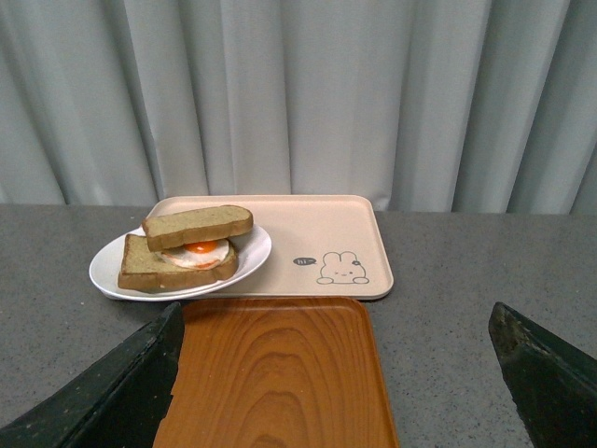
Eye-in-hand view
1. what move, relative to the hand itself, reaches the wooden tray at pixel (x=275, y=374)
32 millimeters to the left, 238 millimeters down and 168 millimeters forward to get there.
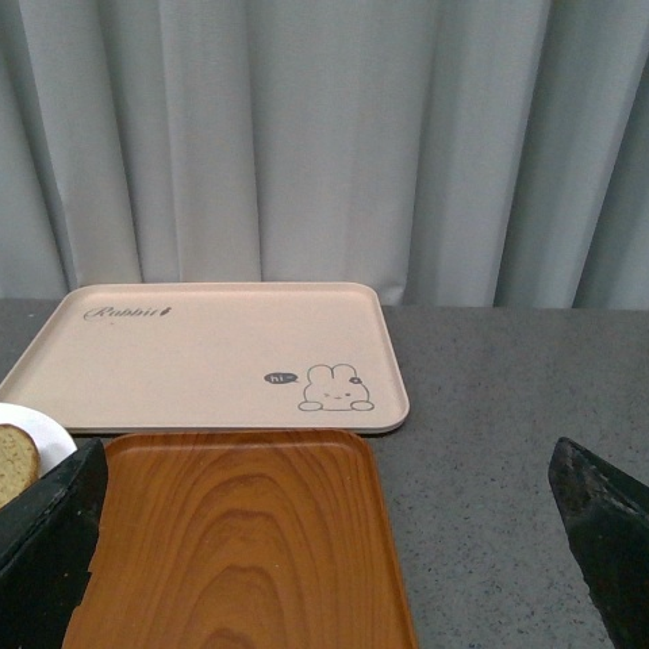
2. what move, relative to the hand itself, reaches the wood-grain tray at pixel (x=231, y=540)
37 millimeters to the left, 238 millimeters down and 170 millimeters forward to get there.
